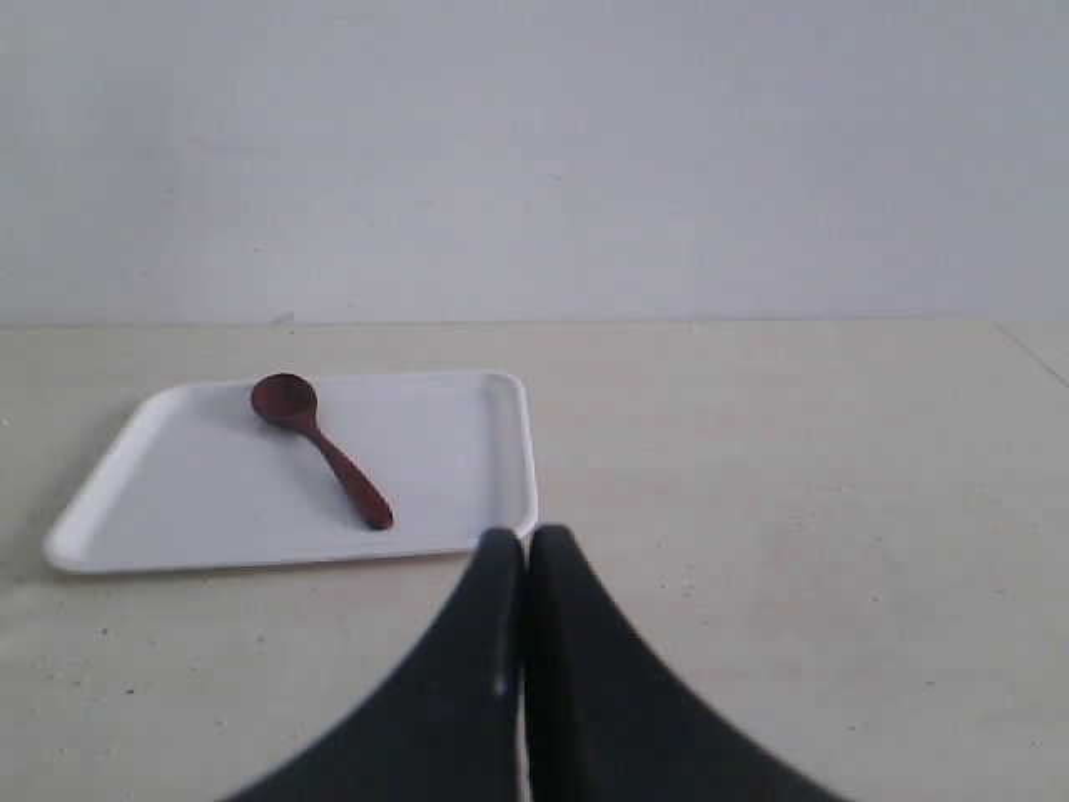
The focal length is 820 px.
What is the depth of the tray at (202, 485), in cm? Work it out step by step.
True span ≈ 26.0 cm
Opposite edges: (85, 482), (532, 458)
Span in pixels = √((532 - 85)² + (482 - 458)²) = 448 px
Depth = focal length × true span / span in pixels = 820 × 26.0 / 448 = 47.6 cm
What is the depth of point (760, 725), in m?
0.34
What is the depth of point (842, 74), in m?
0.60
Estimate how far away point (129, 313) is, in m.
0.70
